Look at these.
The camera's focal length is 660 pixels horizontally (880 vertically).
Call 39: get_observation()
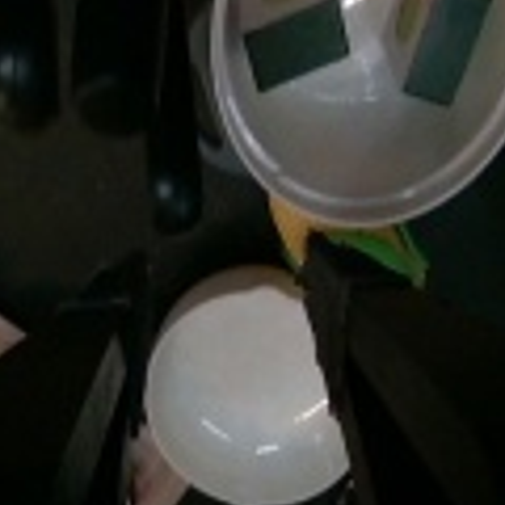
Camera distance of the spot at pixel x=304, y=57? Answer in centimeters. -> Depth: 24.8 cm.
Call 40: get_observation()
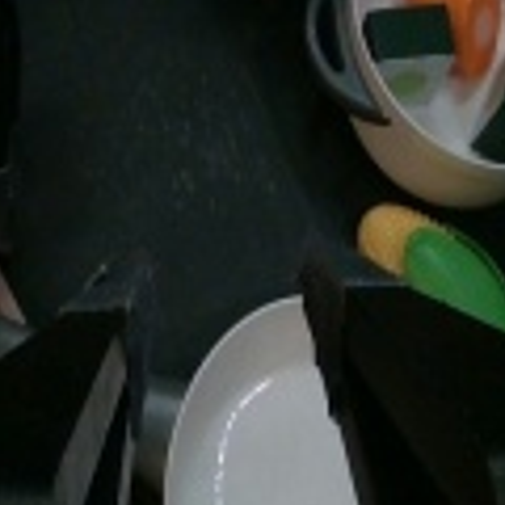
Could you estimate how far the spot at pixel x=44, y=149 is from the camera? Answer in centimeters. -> Roughly 30.6 cm.
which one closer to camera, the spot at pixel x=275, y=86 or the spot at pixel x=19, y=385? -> The spot at pixel x=19, y=385.
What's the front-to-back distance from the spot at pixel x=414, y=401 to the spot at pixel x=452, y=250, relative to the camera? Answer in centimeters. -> The spot at pixel x=452, y=250 sits 17.2 cm further back.
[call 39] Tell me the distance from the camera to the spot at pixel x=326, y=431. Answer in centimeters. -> 38.0 cm from the camera.
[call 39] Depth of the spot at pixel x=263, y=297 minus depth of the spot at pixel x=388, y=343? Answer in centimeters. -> About 22.2 cm further away.
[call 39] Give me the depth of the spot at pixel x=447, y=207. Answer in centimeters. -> 31.3 cm or so.
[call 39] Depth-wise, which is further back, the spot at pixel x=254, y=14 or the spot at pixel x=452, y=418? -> The spot at pixel x=254, y=14, by depth.
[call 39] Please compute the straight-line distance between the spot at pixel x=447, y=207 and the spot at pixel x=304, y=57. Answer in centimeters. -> Looks like 10.3 cm.
